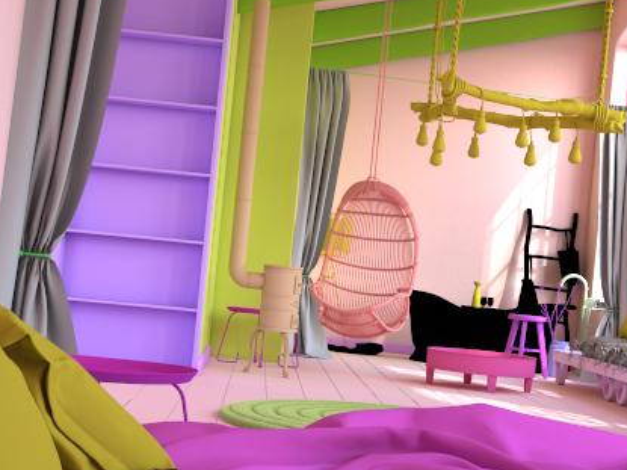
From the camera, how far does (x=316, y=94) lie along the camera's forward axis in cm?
1295

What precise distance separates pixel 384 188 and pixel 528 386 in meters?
2.00

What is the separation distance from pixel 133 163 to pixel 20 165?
16.1 feet

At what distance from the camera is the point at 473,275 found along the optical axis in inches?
585

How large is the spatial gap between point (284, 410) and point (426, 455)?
14.2 feet

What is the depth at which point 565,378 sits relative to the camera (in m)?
13.1

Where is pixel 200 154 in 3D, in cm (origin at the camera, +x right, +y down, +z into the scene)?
(-80, -57, 957)

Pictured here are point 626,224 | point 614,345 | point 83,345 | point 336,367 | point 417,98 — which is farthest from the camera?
point 417,98

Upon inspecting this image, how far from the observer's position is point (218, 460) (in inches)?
105

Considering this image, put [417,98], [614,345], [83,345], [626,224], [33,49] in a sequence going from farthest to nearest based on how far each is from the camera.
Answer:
[417,98] → [626,224] → [614,345] → [83,345] → [33,49]

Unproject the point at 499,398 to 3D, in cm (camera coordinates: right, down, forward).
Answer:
(138, 121, 986)

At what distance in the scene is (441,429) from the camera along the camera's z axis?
316 cm

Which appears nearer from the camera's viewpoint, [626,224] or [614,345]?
[614,345]

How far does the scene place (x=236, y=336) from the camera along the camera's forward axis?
11.5 m

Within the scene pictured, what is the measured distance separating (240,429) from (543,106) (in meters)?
7.53

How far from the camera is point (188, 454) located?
8.68ft

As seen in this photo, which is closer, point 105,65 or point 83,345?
point 105,65

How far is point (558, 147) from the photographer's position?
1494 centimetres

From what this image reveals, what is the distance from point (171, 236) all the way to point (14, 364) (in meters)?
7.44

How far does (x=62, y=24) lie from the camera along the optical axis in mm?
4747

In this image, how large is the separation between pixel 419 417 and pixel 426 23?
9.87 metres

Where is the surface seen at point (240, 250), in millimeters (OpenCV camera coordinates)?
(-543, 115, 10079)
